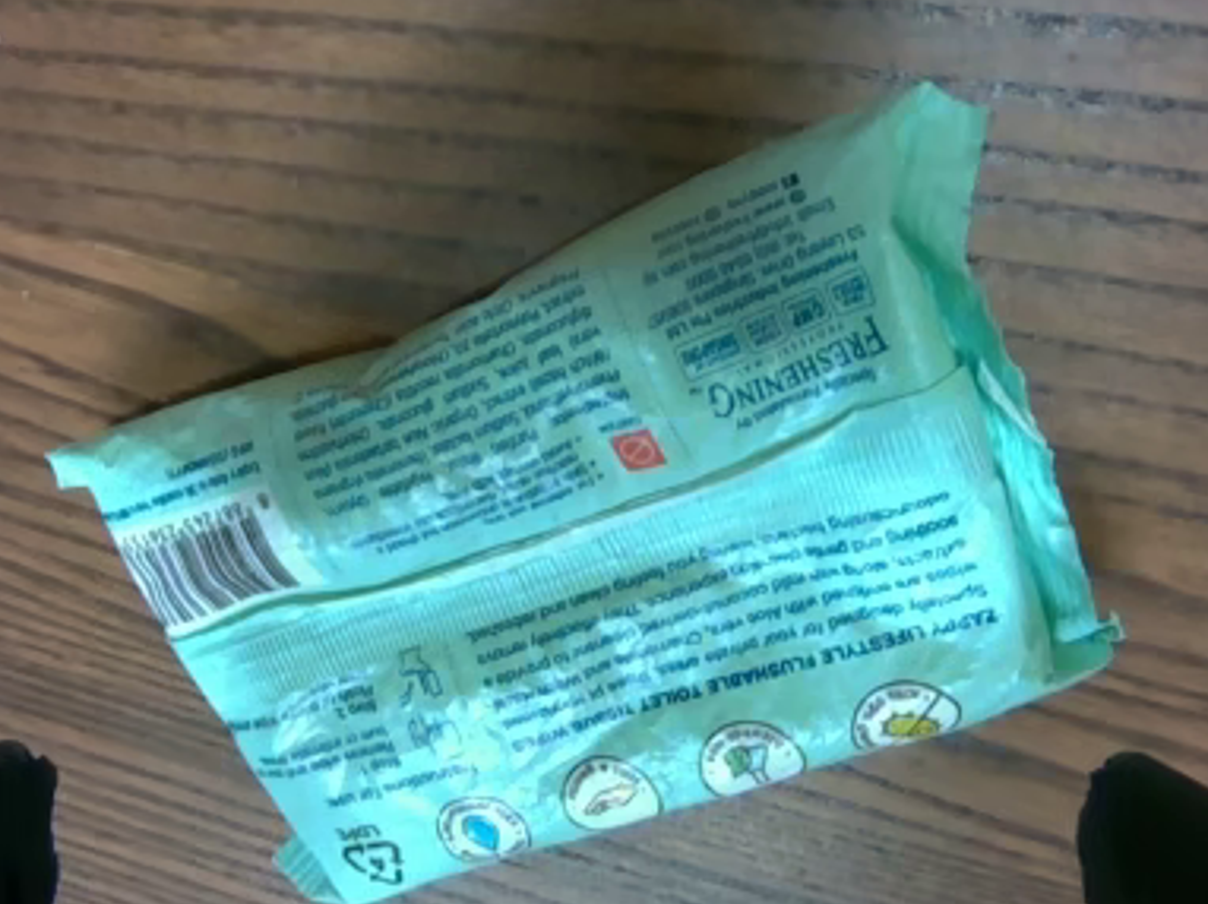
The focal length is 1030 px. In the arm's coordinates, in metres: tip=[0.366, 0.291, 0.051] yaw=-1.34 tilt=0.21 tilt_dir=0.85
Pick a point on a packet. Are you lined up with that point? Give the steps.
Packet: pixel (611, 554)
Spot straight below the gripper: (623, 645)
Gap right in the image ≈ -0.001 m
Gap up in the image ≈ 0.012 m
Image right, in the arm's axes = (cos(yaw), sin(yaw)) = (cos(-1.34), sin(-1.34)) = (0.229, -0.973)
Image up, in the arm's axes = (-sin(yaw), cos(yaw)) = (0.973, 0.229)
Move = gap right × image right + gap up × image up = -0.001 × (0.229, -0.973) + 0.012 × (0.973, 0.229) = (0.011, 0.004) m
New position = tip + move = (0.366, 0.291) + (0.011, 0.004) = (0.377, 0.295) m
Distance to move = √(0.011² + 0.004²) = 0.012 m
Lined up (within 0.02 m)? 0.012 < 0.02, so yes
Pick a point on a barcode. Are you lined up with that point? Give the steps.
Barcode: pixel (203, 567)
Spot straight below the gripper: (623, 645)
Gap right in the image ≈ -0.055 m
Gap up in the image ≈ 0.007 m
Image right, in the arm's axes = (cos(yaw), sin(yaw)) = (cos(-1.34), sin(-1.34)) = (0.229, -0.973)
Image up, in the arm's axes = (-sin(yaw), cos(yaw)) = (0.973, 0.229)
Move = gap right × image right + gap up × image up = -0.055 × (0.229, -0.973) + 0.007 × (0.973, 0.229) = (-0.006, 0.055) m
New position = tip + move = (0.366, 0.291) + (-0.006, 0.055) = (0.360, 0.346) m
Distance to move = √((-0.006)² + 0.055²) = 0.055 m
Lined up (within 0.02 m)? 0.055 ≥ 0.02, so no
